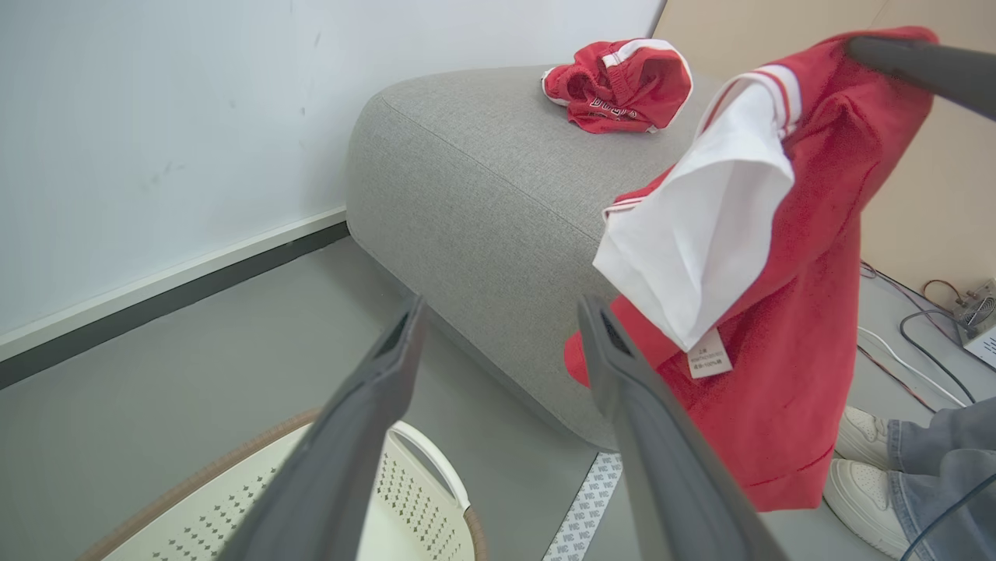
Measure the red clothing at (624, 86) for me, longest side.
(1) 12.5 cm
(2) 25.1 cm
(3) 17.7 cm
3
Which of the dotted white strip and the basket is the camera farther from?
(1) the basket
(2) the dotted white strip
2
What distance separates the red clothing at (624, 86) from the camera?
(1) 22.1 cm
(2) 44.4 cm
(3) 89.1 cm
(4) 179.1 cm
2
